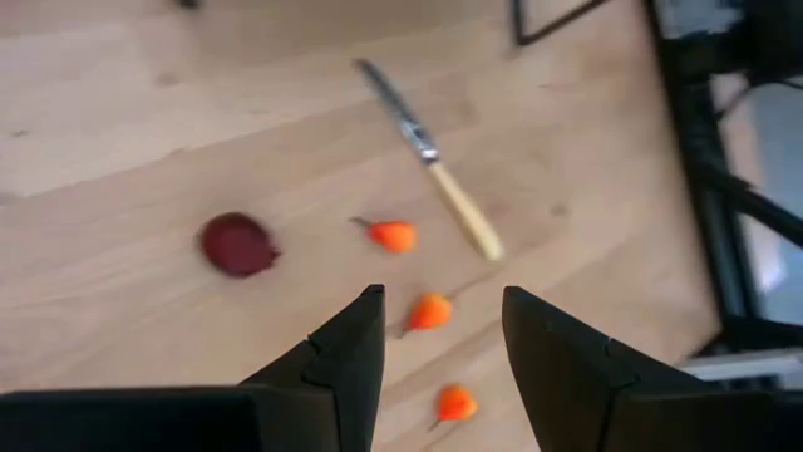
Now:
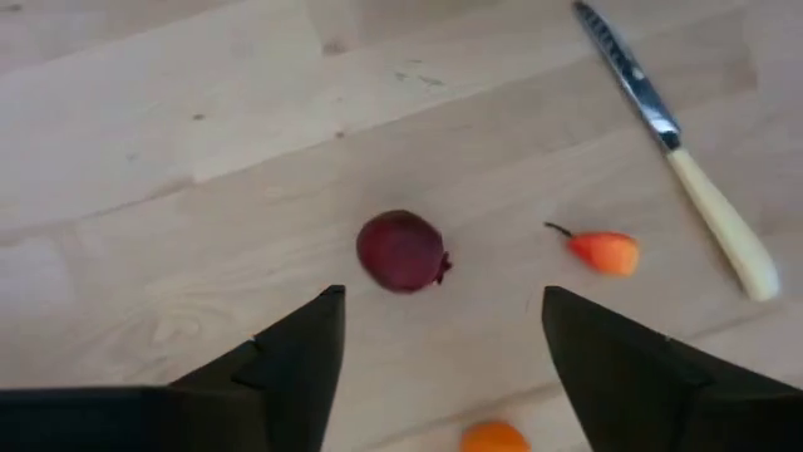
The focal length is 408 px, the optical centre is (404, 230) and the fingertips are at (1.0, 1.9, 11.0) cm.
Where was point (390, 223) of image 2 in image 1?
[227, 224]
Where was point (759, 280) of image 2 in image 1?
[490, 247]
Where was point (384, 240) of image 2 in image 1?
[223, 237]
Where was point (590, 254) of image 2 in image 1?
[384, 238]
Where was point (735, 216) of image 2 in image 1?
[474, 206]
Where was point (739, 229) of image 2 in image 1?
[477, 215]
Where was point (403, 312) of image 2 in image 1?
[245, 297]
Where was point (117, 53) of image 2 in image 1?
out of view
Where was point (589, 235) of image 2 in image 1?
[381, 225]
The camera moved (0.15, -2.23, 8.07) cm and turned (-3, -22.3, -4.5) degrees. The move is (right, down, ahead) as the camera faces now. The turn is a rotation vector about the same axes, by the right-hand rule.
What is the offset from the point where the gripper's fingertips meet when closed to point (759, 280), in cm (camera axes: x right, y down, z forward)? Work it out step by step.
Match in image 1: (490, 247)
Lens distortion: too large to triangulate
Depth ≈ 25.4 cm
Right of the camera ≈ 22.5 cm
Down from the camera ≈ 3.2 cm
Offset = (right, down, depth) − fingertips = (22.5, 3.2, 25.4) − (1.0, 1.9, 11.0) = (21.5, 1.3, 14.4) cm
Would closing now pinch that exact spot? no
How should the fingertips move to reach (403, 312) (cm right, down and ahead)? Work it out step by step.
Match in image 1: (245, 297)
Lens distortion: small
Corrected for the turn = (245, 297) rotated by (3, 22.3, 4.5) degrees = (408, 265)
Parallax in y = 265 − 312 = -47 px
Pixels from centre = 265 − 230 = 35 px
Depth = (focal length × move down − pixels from centre × move ahead) ÷ parallax = (408 × (-2.23) − 35 × 8.07) ÷ (-47) = (-909.84 − 282.45) ÷ (-47) = -1192.29 ÷ (-47) = 25.4 cm
Right of the camera = (x − centre x) × depth ÷ focal length = (403 − 404) × 25.4 ÷ 408 = -0.1 cm
Down from the camera = (y − centre y) × depth ÷ focal length = (312 − 230) × 25.4 ÷ 408 = 5.1 cm
Offset = (right, down, depth) − fingertips = (-0.1, 5.1, 25.4) − (1.0, 1.9, 11.0) = (-1.1, 3.2, 14.4) cm
Would closing now pinch that exact spot? no
